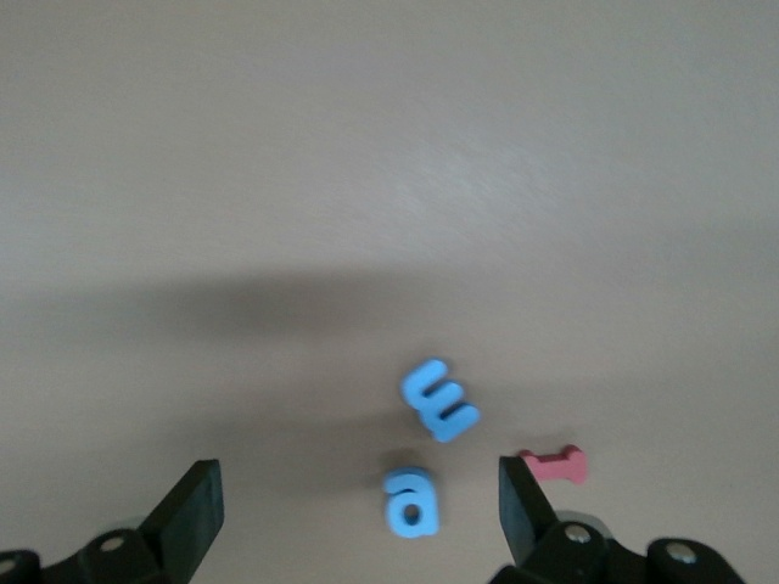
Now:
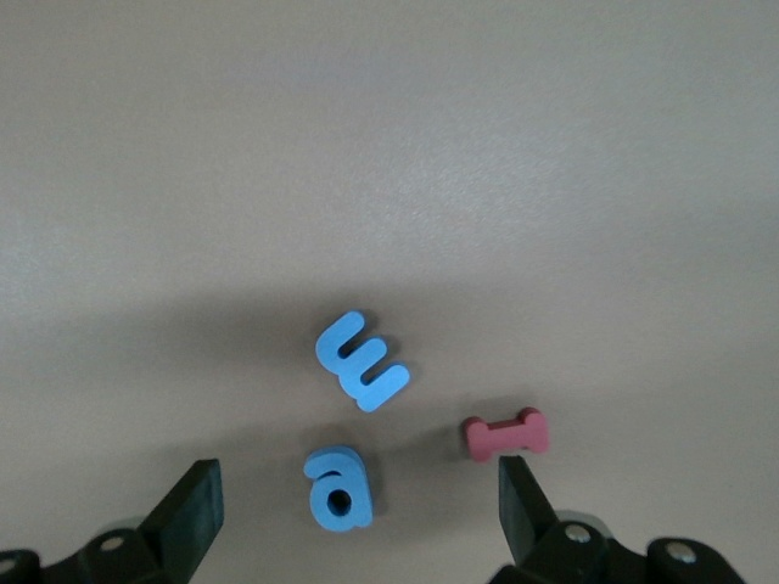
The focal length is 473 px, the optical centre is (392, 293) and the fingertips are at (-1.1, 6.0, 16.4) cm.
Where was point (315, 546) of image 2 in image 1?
[387, 548]
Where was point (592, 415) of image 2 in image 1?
[621, 454]
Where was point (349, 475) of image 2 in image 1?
[423, 492]
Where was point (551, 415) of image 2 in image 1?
[589, 452]
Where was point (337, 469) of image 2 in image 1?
[413, 487]
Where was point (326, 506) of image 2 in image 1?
[400, 516]
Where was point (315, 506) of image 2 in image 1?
[390, 516]
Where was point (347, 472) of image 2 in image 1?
[421, 490]
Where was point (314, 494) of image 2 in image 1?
[390, 506]
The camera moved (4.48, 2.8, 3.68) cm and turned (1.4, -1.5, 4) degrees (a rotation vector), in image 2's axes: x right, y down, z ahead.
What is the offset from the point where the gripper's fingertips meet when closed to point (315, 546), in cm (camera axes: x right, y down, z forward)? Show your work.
In image 1: (387, 548)
Lens distortion: small
Without the rotation = (387, 548) rotated by (-1.4, 1.5, -4) degrees = (418, 563)
Disparity in x = 418 - 315 = 103 px
Pixels from centre = 418 - 392 = 26 px
Depth = (focal length * move right - pixels from centre * move ahead) / disparity = (473 * 4.48 - 26 * 3.68) / 103 = (2119.04 - 95.68) / 103 = 2023.36 / 103 = 19.6 cm
Right of the camera = (x - centre x) * depth / focal length = (315 - 392) * 19.6 / 473 = -3.2 cm
Down from the camera = (y - centre y) * depth / focal length = (546 - 293) * 19.6 / 473 = 10.5 cm
From the fingertips = (right, down, depth) - fingertips = (-3.2, 10.5, 19.6) - (-1.1, 6.0, 16.4) = (-2.1, 4.5, 3.2) cm
Between the fingers? no
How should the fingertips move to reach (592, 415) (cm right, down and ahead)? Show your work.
In image 1: (621, 454)
Lens distortion: small
Without the rotation = (621, 454) rotated by (-1.4, 1.5, -4) degrees = (650, 452)
Disparity in x = 650 - 592 = 58 px
Pixels from centre = 650 - 392 = 258 px
Depth = (focal length * move right - pixels from centre * move ahead) / disparity = (473 * 4.48 - 258 * 3.68) / 58 = (2119.04 - 949.44) / 58 = 1169.6 / 58 = 20.2 cm
Right of the camera = (x - centre x) * depth / focal length = (592 - 392) * 20.2 / 473 = 8.5 cm
Down from the camera = (y - centre y) * depth / focal length = (415 - 293) * 20.2 / 473 = 5.2 cm
From the fingertips = (right, down, depth) - fingertips = (8.5, 5.2, 20.2) - (-1.1, 6.0, 16.4) = (9.6, -0.8, 3.8) cm
Between the fingers? no
